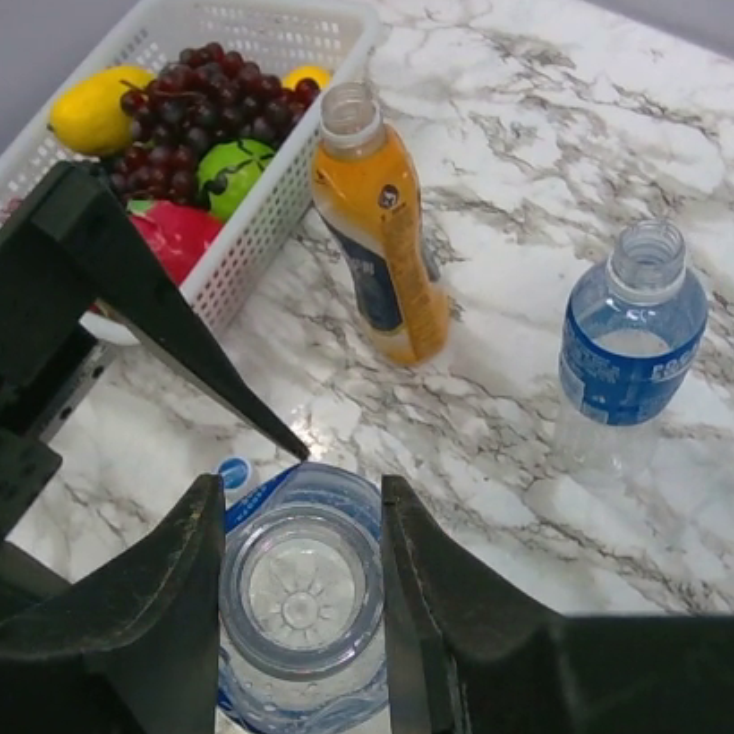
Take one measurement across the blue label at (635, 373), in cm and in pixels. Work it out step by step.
True size ≈ 5.7 cm
Edge pixels: (559, 366), (682, 378)
Size in pixels = √((682 − 559)² + (378 − 366)²) = 124 px
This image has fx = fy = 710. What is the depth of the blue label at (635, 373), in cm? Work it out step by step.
Depth = focal length × true size ÷ size in pixels = 710 × 5.7 ÷ 124 = 32.6 cm
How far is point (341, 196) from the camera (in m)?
0.376
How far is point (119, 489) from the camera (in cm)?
54.1
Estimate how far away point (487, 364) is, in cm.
50.8
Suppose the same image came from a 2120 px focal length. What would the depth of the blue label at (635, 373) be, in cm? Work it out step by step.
Depth = focal length × true size ÷ size in pixels = 2120 × 5.7 ÷ 124 = 97.5 cm
